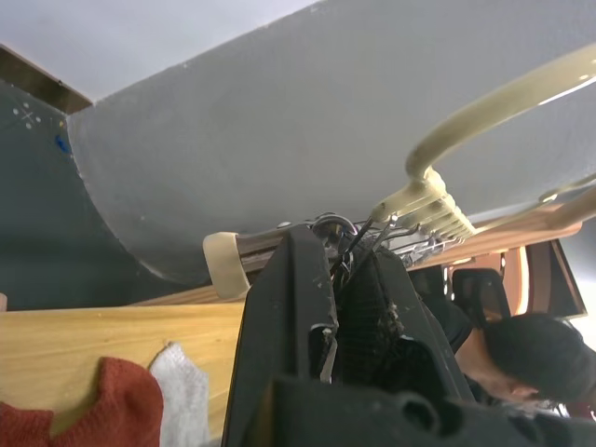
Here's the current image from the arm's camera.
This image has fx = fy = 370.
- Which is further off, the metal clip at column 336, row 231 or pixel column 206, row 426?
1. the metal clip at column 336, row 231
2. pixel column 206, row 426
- 2.
